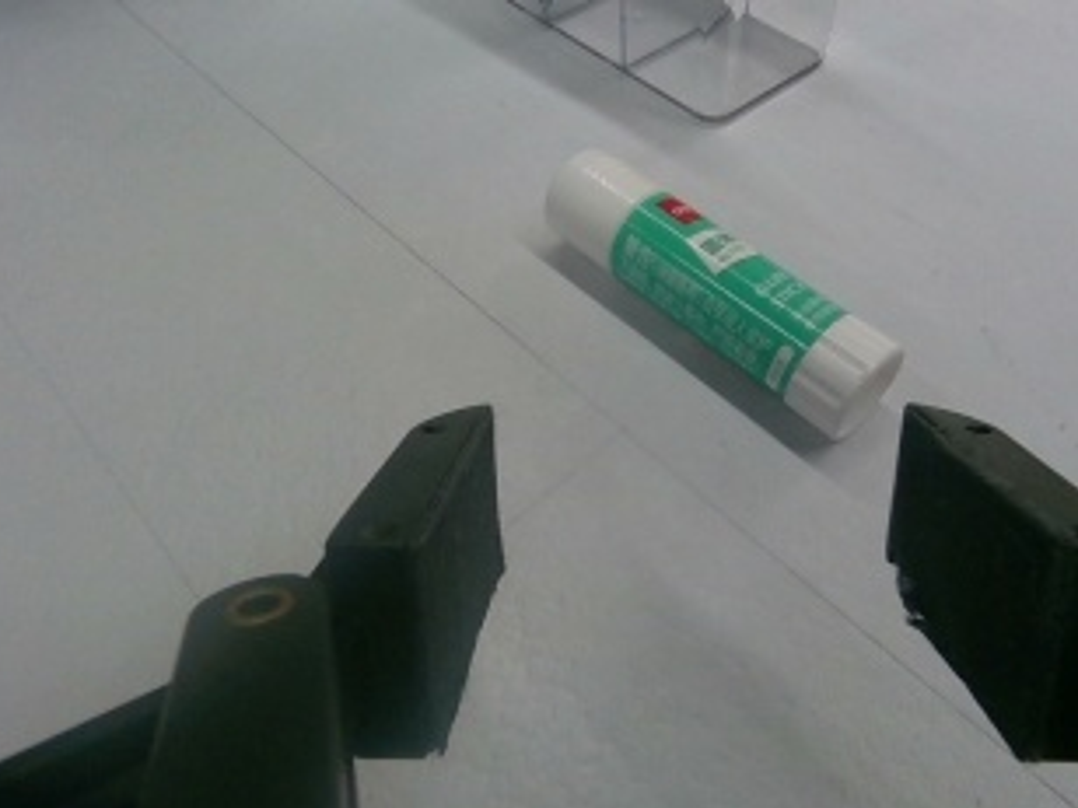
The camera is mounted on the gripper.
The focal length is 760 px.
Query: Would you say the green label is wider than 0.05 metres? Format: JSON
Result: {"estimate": false}
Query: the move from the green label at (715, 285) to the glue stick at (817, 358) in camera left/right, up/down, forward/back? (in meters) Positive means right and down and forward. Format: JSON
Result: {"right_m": 0.021, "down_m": 0.018, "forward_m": -0.011}
